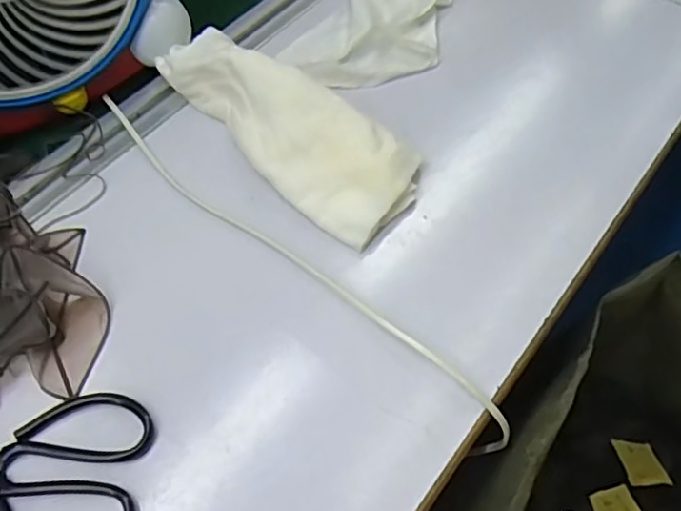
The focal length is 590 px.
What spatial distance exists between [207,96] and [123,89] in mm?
76

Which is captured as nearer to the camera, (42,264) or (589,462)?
(42,264)

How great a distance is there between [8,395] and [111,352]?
1.931 ft

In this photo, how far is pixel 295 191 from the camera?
384mm

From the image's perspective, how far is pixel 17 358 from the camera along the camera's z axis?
333 mm

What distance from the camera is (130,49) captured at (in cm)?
44.3

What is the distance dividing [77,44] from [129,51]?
0.043m

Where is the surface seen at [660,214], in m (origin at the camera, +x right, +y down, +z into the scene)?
(0.675, -0.088, 1.250)

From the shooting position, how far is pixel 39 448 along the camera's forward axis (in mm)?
311

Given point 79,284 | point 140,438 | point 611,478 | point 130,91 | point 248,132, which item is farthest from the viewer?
point 611,478

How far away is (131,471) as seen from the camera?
0.880 meters

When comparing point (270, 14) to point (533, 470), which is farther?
point (270, 14)

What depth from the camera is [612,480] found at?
0.671 meters

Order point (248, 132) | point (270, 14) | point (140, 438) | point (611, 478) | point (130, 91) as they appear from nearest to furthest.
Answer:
point (140, 438) → point (248, 132) → point (130, 91) → point (270, 14) → point (611, 478)

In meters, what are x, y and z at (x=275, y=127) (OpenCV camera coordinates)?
(-0.043, -0.085, 0.391)

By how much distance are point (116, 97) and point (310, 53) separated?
0.155m

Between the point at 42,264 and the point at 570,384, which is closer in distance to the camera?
the point at 42,264

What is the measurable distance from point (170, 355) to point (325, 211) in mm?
632

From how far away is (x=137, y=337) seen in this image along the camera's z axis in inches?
35.72

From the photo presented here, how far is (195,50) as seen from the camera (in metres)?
0.422

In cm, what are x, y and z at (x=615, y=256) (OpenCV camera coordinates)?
(58.0, 0.3, 124.9)

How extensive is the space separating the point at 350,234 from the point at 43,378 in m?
0.196

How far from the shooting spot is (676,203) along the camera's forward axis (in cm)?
123.1
